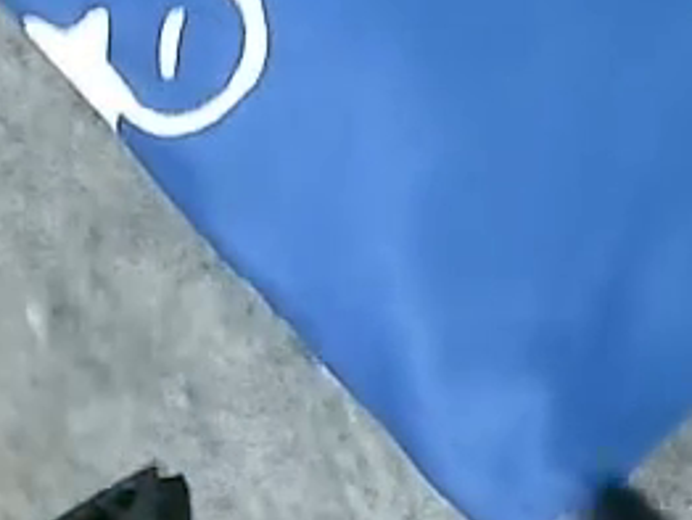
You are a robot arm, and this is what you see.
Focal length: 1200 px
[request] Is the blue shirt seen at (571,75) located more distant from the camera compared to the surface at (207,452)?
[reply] No
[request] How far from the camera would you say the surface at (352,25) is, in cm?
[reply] 19.2 centimetres
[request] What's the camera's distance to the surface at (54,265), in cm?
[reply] 22.5 centimetres
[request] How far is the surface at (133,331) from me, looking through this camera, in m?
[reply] 0.228 metres
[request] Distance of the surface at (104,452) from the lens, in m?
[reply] 0.234 metres
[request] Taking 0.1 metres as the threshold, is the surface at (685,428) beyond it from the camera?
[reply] Yes
